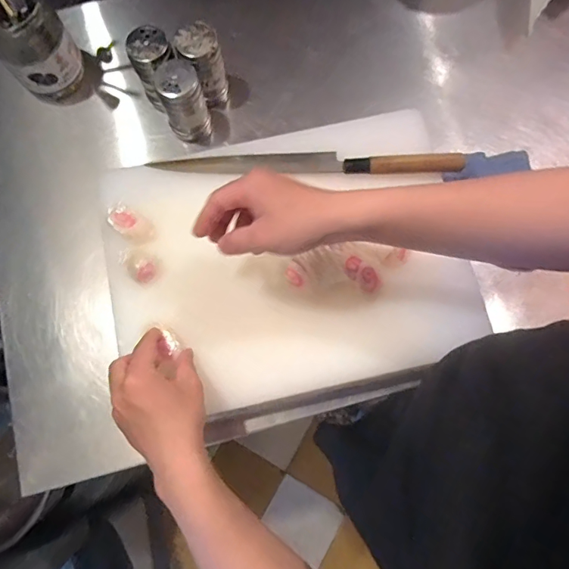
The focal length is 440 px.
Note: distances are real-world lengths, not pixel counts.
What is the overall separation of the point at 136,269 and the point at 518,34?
1.951 feet

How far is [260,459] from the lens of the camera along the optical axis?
1206 millimetres

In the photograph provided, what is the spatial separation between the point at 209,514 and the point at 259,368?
15.3 centimetres

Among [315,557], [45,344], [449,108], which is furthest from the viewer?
[315,557]

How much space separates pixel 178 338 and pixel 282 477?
877mm

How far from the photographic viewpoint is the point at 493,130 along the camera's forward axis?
0.577 meters

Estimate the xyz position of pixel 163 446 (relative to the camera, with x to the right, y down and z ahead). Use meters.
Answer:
(-0.101, 0.136, 0.371)

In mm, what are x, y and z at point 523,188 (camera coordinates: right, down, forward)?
(182, -73, 337)

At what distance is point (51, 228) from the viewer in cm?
55.3

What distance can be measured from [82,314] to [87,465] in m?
0.173

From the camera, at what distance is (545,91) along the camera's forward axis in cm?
58.9

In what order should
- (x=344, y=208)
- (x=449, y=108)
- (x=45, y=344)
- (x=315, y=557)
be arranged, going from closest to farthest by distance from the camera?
1. (x=344, y=208)
2. (x=45, y=344)
3. (x=449, y=108)
4. (x=315, y=557)

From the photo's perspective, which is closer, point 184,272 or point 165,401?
point 165,401

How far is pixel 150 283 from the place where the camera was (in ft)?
1.573

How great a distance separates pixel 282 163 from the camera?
520 millimetres

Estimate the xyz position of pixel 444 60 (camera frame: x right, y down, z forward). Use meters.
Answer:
(0.215, -0.302, 0.596)

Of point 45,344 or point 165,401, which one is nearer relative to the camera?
point 165,401

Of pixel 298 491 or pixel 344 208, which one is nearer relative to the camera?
pixel 344 208

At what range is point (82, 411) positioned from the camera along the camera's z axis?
0.512 m

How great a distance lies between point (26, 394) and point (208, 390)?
0.226 m

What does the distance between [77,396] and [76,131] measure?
34.2 centimetres

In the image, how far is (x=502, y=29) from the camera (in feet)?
1.989

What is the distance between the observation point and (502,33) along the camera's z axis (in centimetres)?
60.6
